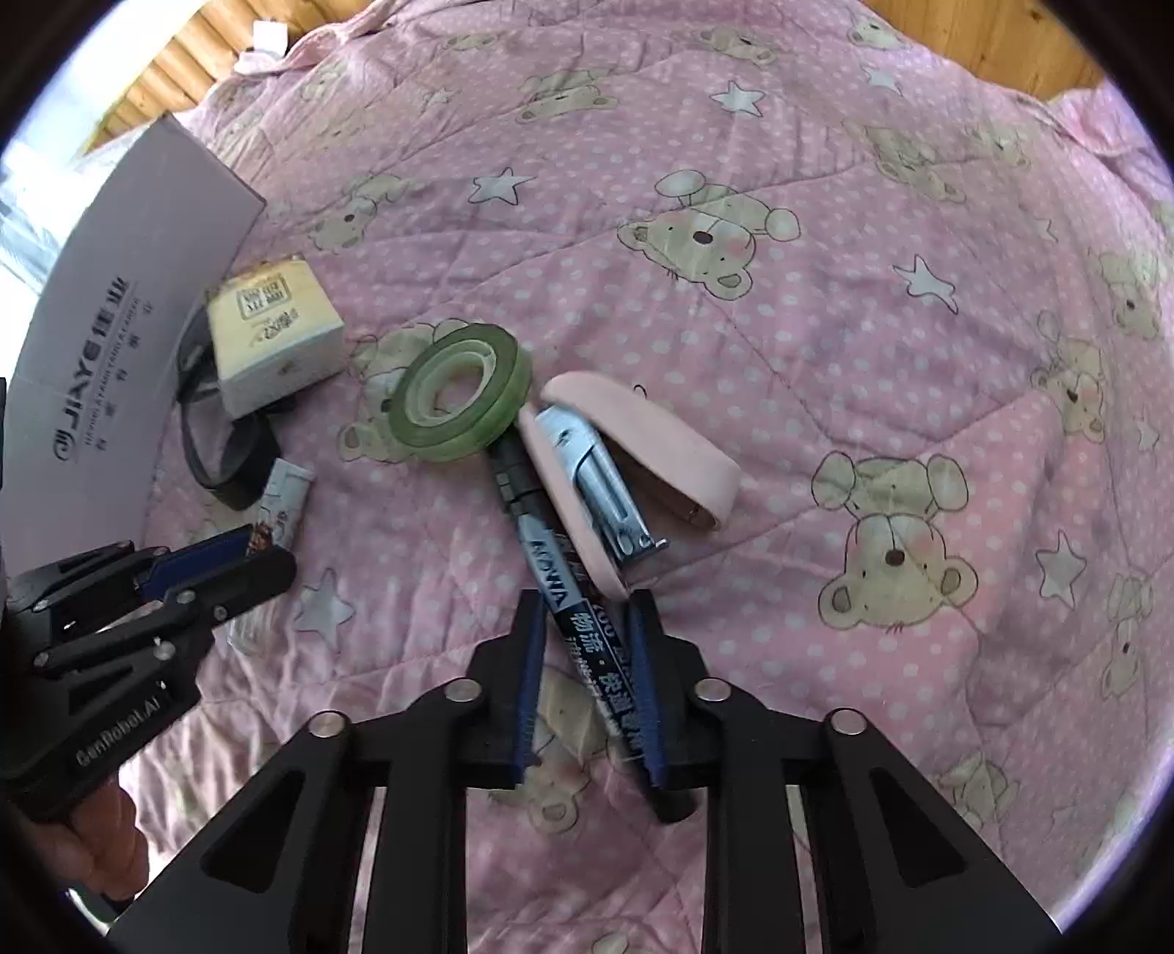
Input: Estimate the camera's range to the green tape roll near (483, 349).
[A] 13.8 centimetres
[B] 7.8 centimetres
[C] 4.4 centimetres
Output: [A]
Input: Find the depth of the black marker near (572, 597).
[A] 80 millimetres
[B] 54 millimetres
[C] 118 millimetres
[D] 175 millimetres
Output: [C]
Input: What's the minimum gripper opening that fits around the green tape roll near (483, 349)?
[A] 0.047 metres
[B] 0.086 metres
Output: [A]
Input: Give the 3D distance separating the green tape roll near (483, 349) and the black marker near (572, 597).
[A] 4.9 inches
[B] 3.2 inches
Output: [B]
